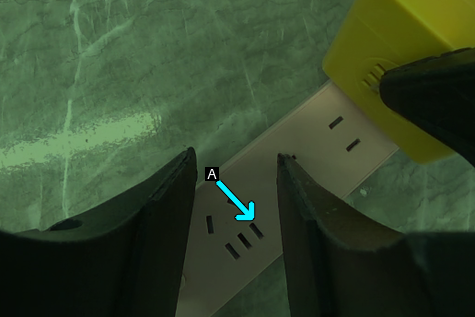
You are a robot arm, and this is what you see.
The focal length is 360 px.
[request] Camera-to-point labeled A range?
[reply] 150 millimetres
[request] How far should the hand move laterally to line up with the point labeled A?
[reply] 7 millimetres to the right
